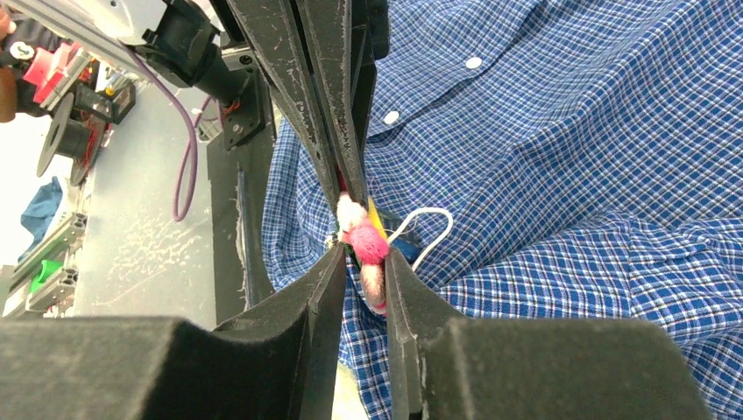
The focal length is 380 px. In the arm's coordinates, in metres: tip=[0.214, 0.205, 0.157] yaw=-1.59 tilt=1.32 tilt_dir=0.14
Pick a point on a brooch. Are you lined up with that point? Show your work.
Brooch: pixel (364, 238)
Spot straight below the gripper: (363, 255)
Error right in the picture ~ 0.009 m
Error up in the picture ~ 0.002 m
Picture right, in the arm's axes = (cos(yaw), sin(yaw)) = (cos(-1.59), sin(-1.59)) = (-0.019, -1.000)
Picture up, in the arm's axes = (-sin(yaw), cos(yaw)) = (1.000, -0.019)
Move = error right * picture right + error up * picture up = 0.009 * (-0.019, -1.000) + 0.002 * (1.000, -0.019) = (0.002, -0.009) m
Goal = tip + move = (0.214, 0.205) + (0.002, -0.009) = (0.216, 0.196) m
Distance to move = sqrt(0.002**2 + (-0.009)**2) = 0.009 m
Lined up (within 0.02 m)? 0.009 < 0.02, so yes
